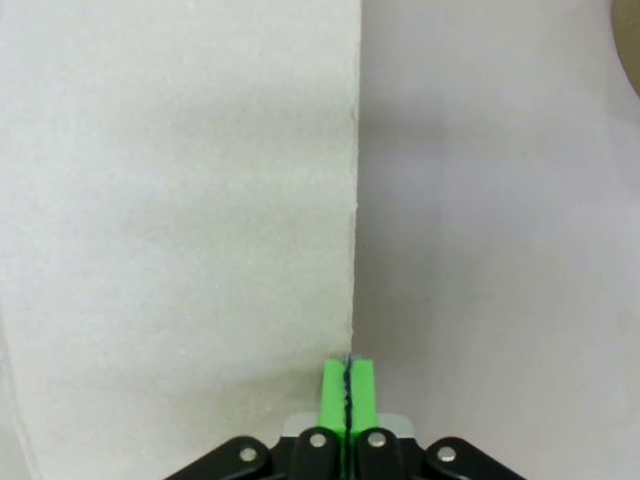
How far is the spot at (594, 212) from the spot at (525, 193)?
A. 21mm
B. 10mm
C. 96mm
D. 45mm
D.
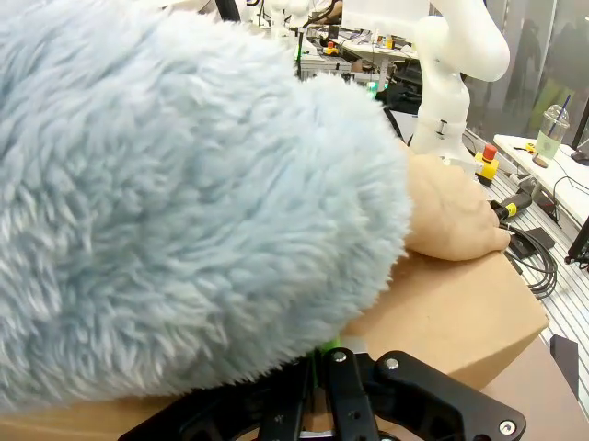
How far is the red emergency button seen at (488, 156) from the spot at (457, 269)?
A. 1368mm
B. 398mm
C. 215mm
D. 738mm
D.
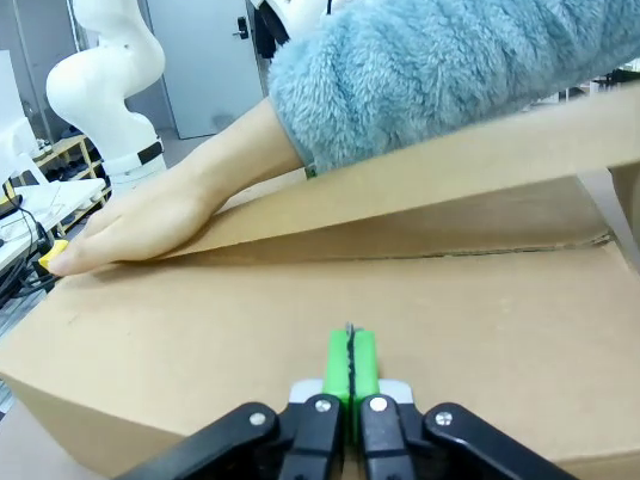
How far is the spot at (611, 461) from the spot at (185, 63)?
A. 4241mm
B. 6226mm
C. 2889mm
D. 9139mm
A.
